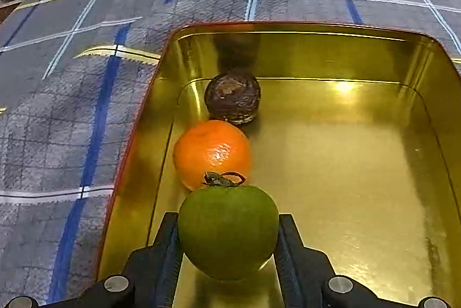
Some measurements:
**Question:** In terms of width, is the green fruit at <226, 222> larger than 60mm? (Y/N)
**Answer:** N

**Question:** Starting from the small orange fruit at <212, 146>, which way in the image do you go to reach the green fruit at <226, 222>: up or down?
**Answer:** down

**Question:** The small orange fruit at <212, 146> is where the green fruit at <226, 222> needs to go. Does it have to move closer to the camera or farther from the camera?
**Answer:** farther

